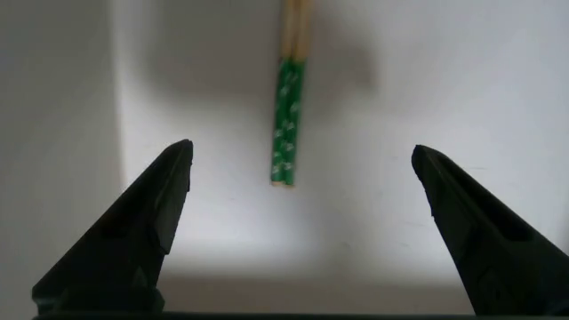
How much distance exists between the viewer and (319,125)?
0.585 ft

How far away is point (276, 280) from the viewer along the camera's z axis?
213mm

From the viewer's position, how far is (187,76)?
16.3 cm

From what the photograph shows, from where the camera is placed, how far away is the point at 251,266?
208 millimetres

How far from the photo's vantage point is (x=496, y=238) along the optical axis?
0.075 m

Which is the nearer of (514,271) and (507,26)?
(514,271)

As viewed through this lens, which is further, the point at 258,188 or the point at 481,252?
the point at 258,188

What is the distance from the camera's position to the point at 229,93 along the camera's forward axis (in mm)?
168

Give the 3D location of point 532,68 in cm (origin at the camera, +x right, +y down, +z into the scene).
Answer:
(14.8, -5.4, 17.2)

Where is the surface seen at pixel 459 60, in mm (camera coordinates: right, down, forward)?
(103, -58, 169)

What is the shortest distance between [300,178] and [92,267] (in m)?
0.138

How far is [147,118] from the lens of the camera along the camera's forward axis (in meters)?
0.169

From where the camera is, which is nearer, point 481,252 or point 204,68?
point 481,252

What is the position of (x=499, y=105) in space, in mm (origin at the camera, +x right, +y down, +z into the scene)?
(134, -33, 178)

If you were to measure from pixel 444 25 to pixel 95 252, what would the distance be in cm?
19.1

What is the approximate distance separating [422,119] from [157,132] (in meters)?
0.160

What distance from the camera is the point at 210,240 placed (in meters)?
0.200

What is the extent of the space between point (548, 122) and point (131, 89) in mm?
254

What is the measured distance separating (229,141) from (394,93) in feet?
0.337

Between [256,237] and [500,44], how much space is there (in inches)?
7.50

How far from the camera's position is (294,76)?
163 mm
